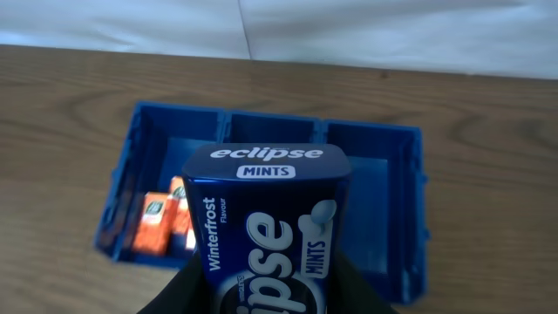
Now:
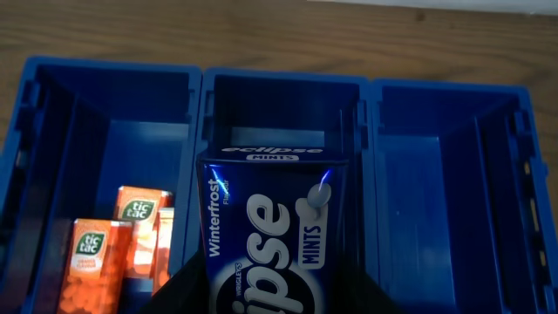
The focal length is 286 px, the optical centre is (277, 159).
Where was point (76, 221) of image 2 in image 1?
[148, 193]
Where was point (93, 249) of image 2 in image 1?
[156, 211]
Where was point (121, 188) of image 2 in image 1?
[173, 178]
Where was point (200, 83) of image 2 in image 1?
[223, 118]
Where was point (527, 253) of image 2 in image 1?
[412, 230]
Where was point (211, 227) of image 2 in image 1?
on the gripper
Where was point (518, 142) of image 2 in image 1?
[413, 162]
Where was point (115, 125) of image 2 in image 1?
[172, 140]
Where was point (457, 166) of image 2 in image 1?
[392, 179]
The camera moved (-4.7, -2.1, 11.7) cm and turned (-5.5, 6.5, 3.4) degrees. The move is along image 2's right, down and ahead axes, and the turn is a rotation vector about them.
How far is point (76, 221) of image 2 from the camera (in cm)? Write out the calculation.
Match in image 1: (148, 193)
Lens distortion: small
Without the rotation = (148, 193) rotated by (5.5, -6.5, -3.4) degrees = (110, 176)
Disparity in y = 176 - 221 = -45 px
Pixels from centre = 176 - 159 = 17 px
Depth = (focal length * move down - pixels from centre * move ahead) / disparity = (286 * (-2.1) - 17 * 11.7) / (-45) = (-600.6 - 198.9) / (-45) = -799.5 / (-45) = 17.8 cm
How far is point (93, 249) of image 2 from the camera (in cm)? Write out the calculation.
Match in image 1: (156, 211)
Lens distortion: small
Without the rotation = (156, 211) rotated by (5.5, -6.5, -3.4) degrees = (120, 193)
Disparity in y = 193 - 249 = -56 px
Pixels from centre = 193 - 159 = 34 px
Depth = (focal length * move down - pixels from centre * move ahead) / disparity = (286 * (-2.1) - 34 * 11.7) / (-56) = (-600.6 - 397.8) / (-56) = -998.4 / (-56) = 17.8 cm
